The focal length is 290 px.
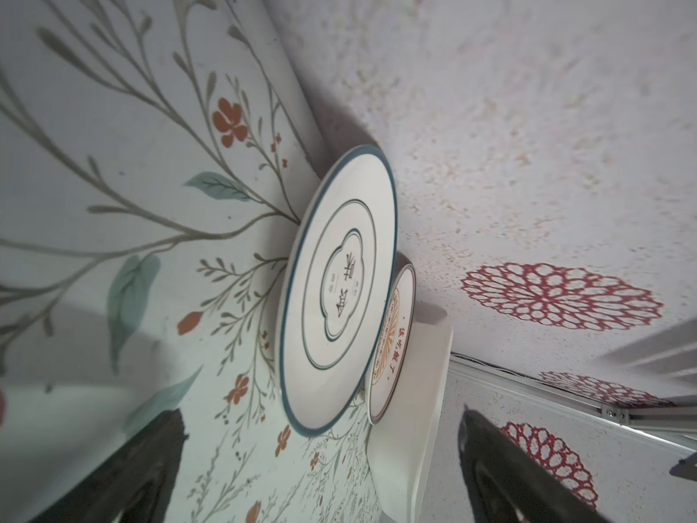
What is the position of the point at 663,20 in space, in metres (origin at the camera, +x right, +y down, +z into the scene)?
(0.111, -0.080, 0.116)

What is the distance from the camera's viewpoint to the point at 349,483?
36.0 cm

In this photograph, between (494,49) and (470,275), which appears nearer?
(494,49)

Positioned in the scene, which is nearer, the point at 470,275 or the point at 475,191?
the point at 475,191

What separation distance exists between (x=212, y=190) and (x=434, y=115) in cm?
13.4

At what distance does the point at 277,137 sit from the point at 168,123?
0.05m

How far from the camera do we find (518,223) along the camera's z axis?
0.24 metres

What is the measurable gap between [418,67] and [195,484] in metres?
0.21

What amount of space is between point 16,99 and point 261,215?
0.270ft

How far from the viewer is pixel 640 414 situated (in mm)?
596

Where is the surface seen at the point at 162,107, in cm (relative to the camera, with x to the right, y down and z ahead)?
(-5.6, -4.3, 8.2)

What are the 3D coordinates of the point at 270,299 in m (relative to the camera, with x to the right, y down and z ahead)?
(-0.041, 0.018, 0.148)

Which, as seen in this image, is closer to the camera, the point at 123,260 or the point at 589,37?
the point at 123,260

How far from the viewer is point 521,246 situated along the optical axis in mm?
273

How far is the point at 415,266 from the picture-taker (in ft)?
1.27

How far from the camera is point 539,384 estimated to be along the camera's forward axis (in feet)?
2.33

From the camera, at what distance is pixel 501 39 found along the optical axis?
13.2cm

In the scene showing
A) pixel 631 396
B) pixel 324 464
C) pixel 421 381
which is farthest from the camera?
pixel 631 396

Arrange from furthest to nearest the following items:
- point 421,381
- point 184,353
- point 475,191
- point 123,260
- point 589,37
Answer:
1. point 421,381
2. point 475,191
3. point 589,37
4. point 184,353
5. point 123,260

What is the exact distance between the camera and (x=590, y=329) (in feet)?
1.25

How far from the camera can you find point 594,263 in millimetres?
261

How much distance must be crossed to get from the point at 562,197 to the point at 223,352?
0.22m

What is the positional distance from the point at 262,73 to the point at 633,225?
0.802 ft
